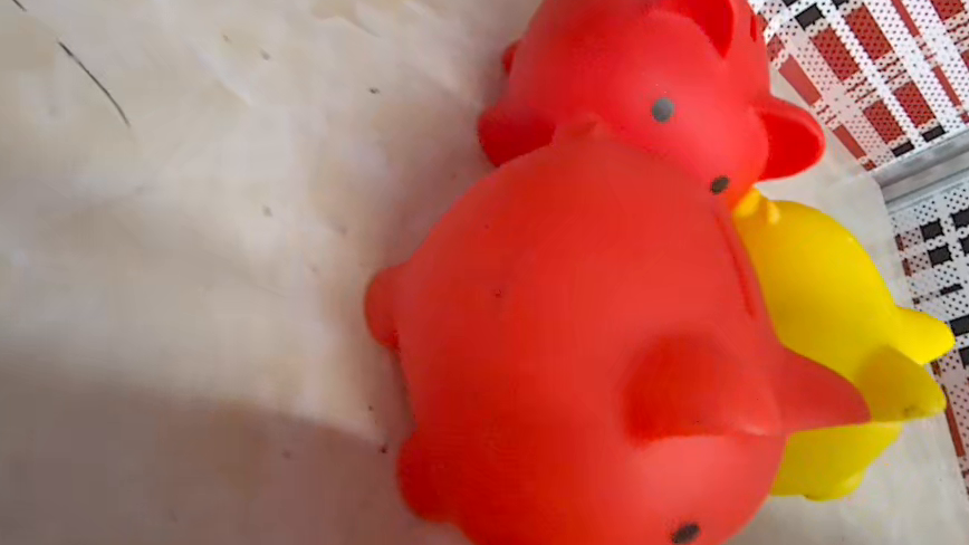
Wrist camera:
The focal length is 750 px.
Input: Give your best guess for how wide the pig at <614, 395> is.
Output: 10.5 centimetres
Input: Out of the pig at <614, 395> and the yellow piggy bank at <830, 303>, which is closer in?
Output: the pig
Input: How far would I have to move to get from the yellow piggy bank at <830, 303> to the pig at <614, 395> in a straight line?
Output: 16.1 centimetres
